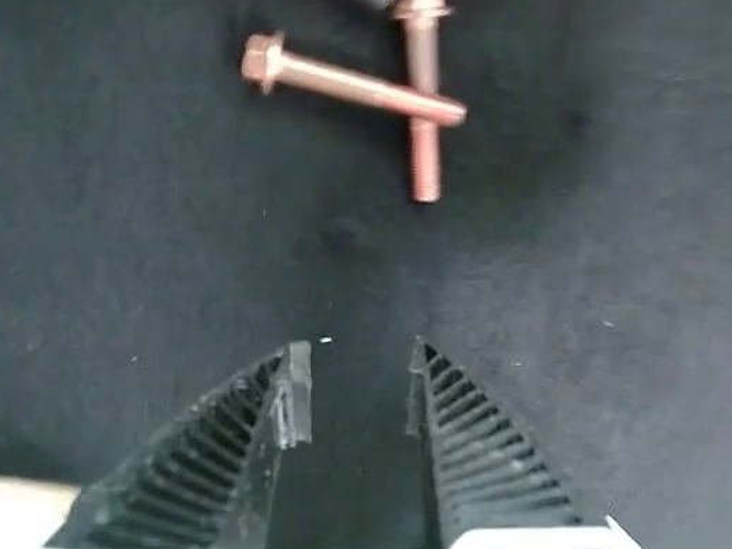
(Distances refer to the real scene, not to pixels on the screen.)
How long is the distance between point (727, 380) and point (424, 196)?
0.553 ft

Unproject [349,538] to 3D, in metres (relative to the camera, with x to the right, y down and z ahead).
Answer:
(-0.007, 0.117, 0.283)

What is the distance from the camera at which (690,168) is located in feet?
0.858

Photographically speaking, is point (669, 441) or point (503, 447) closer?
point (503, 447)

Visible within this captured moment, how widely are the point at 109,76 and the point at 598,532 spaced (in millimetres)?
208

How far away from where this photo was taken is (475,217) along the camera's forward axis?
0.252m

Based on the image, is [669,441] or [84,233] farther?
[669,441]

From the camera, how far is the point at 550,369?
0.275 m

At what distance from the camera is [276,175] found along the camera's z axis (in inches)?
9.26

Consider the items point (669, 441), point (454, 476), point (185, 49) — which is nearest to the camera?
point (454, 476)

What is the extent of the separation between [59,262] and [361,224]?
112 mm

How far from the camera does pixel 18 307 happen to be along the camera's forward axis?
0.233 metres

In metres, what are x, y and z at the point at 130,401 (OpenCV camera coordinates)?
(-0.092, 0.050, 0.249)

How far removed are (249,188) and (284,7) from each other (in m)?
0.064

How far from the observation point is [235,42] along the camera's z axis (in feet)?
0.734

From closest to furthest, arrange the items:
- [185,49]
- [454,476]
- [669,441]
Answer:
1. [454,476]
2. [185,49]
3. [669,441]

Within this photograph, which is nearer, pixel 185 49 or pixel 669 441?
pixel 185 49

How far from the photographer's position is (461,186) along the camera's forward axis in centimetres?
24.8

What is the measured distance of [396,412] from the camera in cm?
26.8

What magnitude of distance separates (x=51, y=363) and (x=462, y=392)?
18.7 centimetres

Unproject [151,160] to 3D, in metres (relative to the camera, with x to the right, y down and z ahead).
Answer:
(-0.077, -0.041, 0.227)

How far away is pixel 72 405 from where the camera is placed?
246 mm

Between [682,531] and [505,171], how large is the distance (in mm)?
201
